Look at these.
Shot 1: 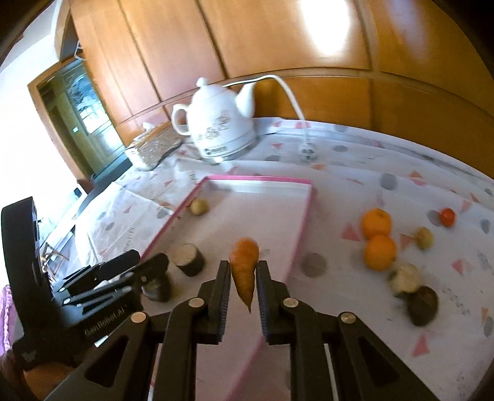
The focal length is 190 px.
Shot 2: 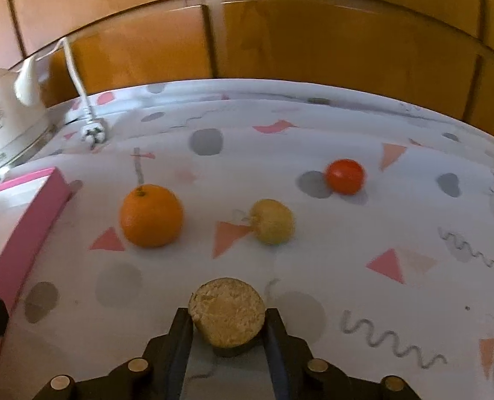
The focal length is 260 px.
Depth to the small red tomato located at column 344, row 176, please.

18.6 cm

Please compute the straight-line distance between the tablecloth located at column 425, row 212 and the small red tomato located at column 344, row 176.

7.7 cm

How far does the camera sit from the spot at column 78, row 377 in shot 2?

8.8 cm

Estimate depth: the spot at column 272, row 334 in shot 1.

6.4 cm

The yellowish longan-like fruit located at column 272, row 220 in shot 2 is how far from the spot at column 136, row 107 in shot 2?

30.3 cm

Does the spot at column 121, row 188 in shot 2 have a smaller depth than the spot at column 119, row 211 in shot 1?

yes

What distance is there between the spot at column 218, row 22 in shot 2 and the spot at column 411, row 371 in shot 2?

40.6 cm

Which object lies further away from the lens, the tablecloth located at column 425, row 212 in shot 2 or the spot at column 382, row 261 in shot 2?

the tablecloth located at column 425, row 212 in shot 2

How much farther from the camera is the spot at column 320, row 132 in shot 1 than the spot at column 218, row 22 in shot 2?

7.0 cm

